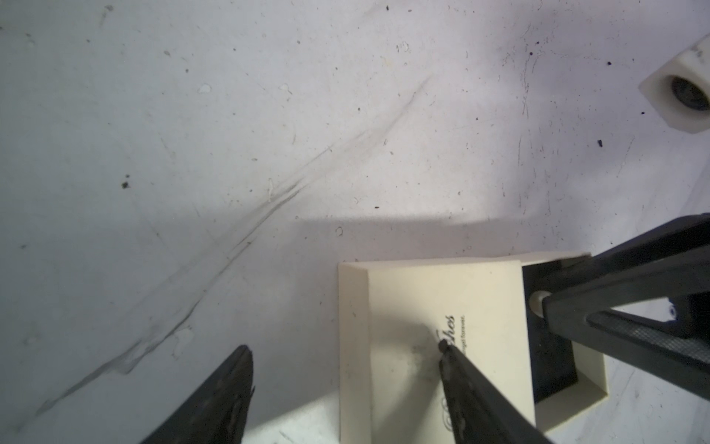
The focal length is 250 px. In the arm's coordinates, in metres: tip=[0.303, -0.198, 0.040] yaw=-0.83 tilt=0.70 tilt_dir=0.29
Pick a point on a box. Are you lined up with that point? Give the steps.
Box: at (407, 307)
Where the gripper would land if it went straight down: (350, 360)
Offset right in the picture ~ 0.018 m
Offset up in the picture ~ 0.019 m
Picture right, in the arm's axes = (cos(yaw), sin(yaw)) = (cos(-0.83), sin(-0.83)) = (0.675, -0.738)
Picture up, in the arm's axes = (-sin(yaw), cos(yaw)) = (0.738, 0.675)
Move = offset right * picture right + offset up * picture up = 0.018 * (0.675, -0.738) + 0.019 * (0.738, 0.675) = (0.026, 0.000) m
Goal = tip + move = (0.303, -0.198) + (0.026, 0.000) = (0.329, -0.198) m
Distance to move = sqrt(0.026**2 + 0.000**2) = 0.026 m
Lined up (within 0.02 m)? 0.026 >= 0.02, so no
